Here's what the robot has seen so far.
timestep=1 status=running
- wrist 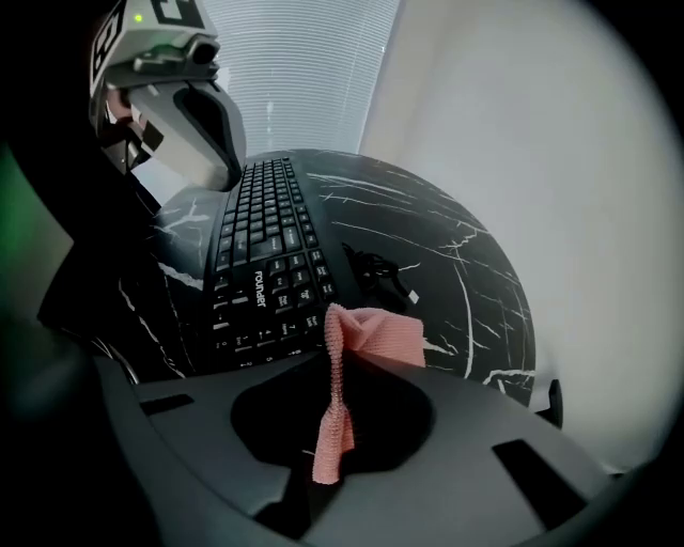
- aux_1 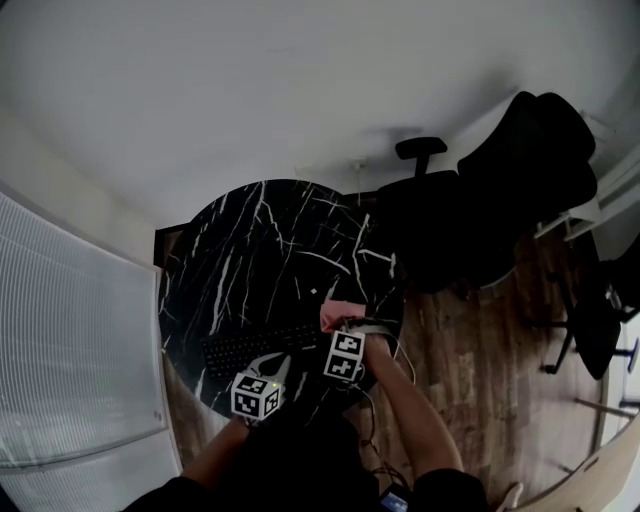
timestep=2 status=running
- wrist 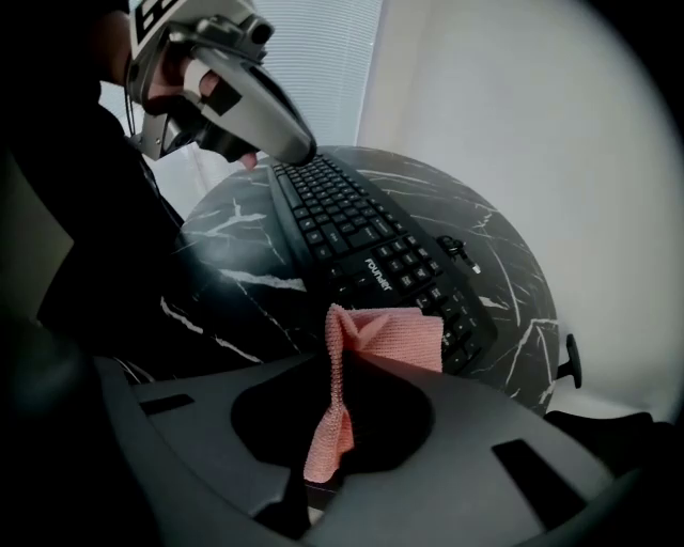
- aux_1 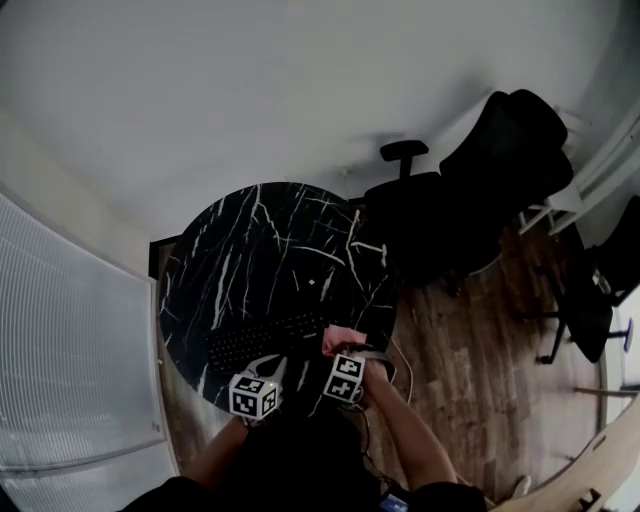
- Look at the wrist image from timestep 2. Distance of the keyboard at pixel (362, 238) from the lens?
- 177 mm
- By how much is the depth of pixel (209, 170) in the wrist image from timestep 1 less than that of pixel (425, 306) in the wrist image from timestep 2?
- 57 mm
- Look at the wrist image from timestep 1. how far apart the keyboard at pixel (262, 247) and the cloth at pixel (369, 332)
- 136 mm
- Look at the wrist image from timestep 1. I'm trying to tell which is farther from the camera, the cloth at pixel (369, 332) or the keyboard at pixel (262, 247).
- the keyboard
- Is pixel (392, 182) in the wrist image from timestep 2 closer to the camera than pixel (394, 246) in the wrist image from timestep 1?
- nope
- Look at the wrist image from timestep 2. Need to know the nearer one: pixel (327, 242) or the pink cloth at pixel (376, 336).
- the pink cloth at pixel (376, 336)
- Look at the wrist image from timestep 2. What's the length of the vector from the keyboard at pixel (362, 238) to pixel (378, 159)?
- 423 mm
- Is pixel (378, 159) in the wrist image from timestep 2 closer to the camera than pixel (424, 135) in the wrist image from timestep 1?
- yep
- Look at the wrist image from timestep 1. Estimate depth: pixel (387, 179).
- 402 mm
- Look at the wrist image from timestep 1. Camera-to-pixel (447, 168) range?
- 691 mm
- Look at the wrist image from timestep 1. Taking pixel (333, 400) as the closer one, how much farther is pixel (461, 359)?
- 62 mm
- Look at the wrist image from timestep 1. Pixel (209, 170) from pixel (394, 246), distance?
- 235 mm
